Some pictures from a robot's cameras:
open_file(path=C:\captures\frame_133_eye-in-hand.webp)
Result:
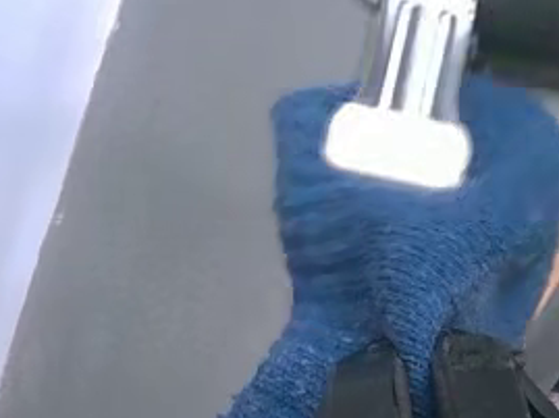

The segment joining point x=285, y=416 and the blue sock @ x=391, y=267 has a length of 2.3cm.
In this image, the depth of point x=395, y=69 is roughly 12.6cm.
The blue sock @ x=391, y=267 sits 10.2cm from the camera.
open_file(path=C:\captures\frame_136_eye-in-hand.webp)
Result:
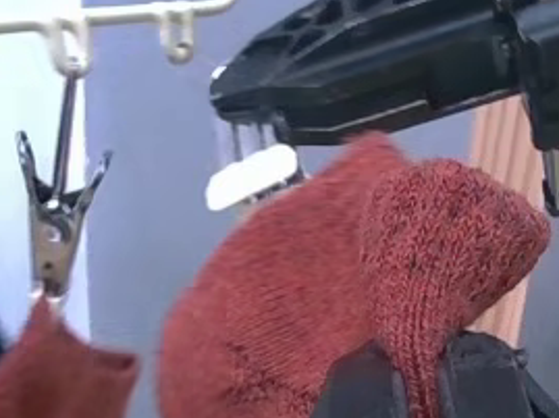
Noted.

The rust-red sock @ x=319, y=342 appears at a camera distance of 11.0cm.
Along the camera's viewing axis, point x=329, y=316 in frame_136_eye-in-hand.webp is 10.9cm out.
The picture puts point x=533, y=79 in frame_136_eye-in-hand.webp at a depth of 16.8cm.
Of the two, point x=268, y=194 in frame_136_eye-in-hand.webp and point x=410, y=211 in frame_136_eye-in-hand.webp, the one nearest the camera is point x=410, y=211 in frame_136_eye-in-hand.webp.
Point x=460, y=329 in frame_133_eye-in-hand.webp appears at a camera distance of 10.0cm.
